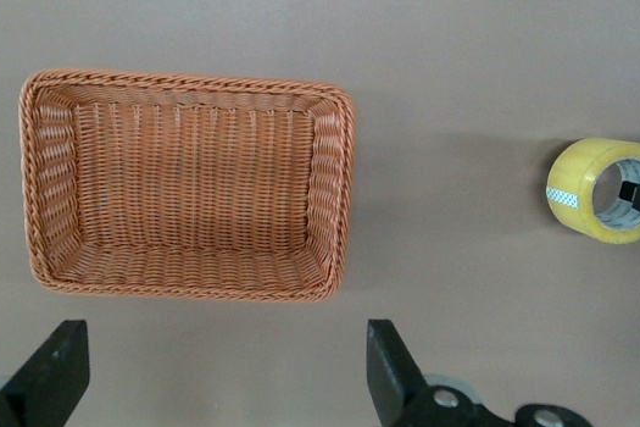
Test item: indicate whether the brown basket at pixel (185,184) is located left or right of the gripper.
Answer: Left
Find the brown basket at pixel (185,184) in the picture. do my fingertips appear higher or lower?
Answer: Lower
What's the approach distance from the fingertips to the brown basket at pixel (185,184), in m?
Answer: 0.382 metres
